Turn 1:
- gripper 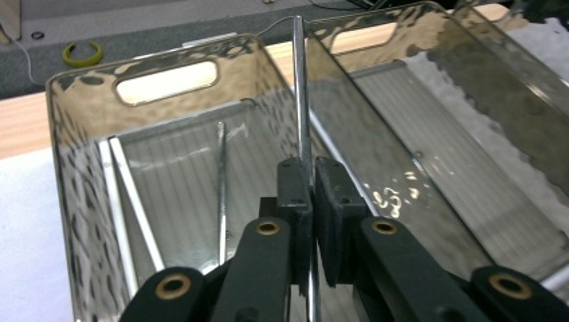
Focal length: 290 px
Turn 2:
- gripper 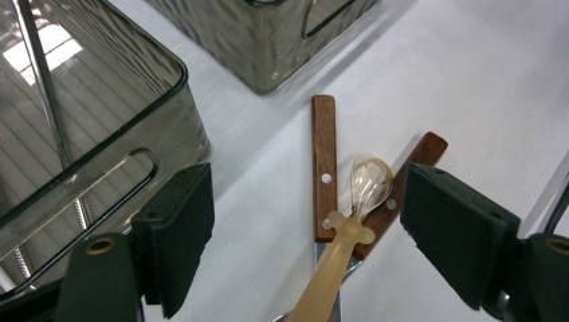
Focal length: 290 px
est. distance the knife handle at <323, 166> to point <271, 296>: 3 inches
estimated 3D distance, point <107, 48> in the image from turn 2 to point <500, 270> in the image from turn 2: 9 inches
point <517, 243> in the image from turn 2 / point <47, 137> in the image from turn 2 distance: 9 inches
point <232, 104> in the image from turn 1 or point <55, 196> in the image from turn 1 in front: Point <55, 196> in the image from turn 1
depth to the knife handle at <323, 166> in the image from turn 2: 7 inches
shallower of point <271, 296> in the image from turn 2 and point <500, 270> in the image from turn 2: Point <500, 270> in the image from turn 2
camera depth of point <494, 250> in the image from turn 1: 10 inches
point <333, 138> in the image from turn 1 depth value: 11 inches
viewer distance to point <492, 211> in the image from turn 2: 3 inches
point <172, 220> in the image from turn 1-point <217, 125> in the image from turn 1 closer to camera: Point <172, 220> in the image from turn 1
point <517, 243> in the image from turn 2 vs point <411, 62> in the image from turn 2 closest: Point <517, 243> in the image from turn 2
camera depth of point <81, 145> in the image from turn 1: 8 inches
